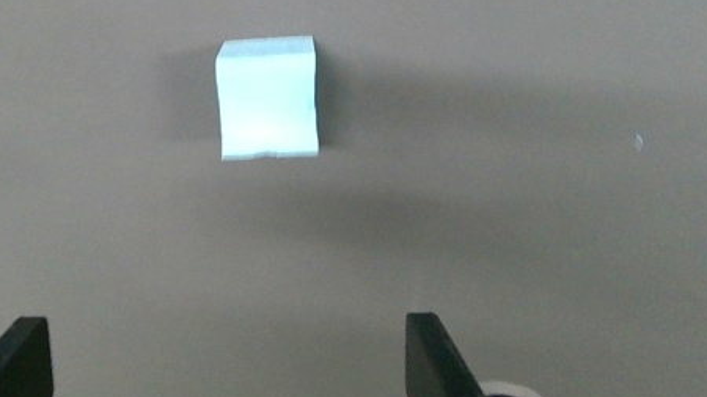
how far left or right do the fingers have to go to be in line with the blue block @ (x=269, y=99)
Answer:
0.010 metres right
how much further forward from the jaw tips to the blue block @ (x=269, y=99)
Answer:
0.221 metres
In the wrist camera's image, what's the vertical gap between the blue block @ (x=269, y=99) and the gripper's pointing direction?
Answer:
0.059 metres up
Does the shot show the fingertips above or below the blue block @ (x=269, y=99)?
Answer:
below
